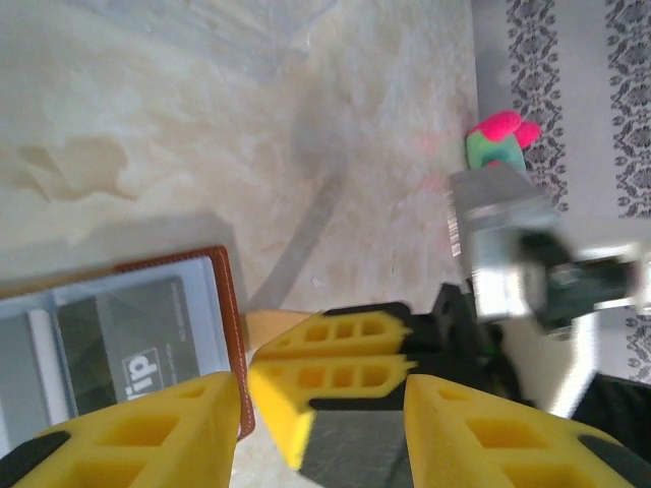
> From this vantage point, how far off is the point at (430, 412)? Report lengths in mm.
74 mm.
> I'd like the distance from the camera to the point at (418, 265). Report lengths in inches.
16.3 in.
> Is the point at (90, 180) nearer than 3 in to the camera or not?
Nope.
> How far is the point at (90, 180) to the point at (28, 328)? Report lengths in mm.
61 mm.
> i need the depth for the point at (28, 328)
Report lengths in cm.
13.8 cm.
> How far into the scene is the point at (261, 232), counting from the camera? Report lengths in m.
0.239 m.
